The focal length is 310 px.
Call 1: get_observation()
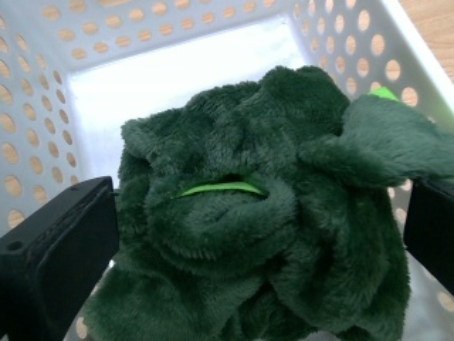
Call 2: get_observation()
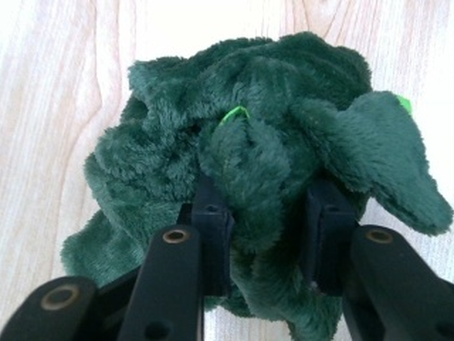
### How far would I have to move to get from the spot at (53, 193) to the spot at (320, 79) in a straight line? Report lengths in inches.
6.1 in

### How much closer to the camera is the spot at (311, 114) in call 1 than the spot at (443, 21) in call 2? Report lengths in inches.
2.6 in

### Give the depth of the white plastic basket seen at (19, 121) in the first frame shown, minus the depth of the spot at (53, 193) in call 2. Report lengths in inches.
-1.5 in

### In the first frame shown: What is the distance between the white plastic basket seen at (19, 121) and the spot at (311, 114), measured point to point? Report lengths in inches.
4.9 in

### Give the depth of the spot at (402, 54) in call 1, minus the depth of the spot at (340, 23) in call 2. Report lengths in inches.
-2.0 in

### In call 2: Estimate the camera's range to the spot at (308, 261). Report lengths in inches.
3.2 in

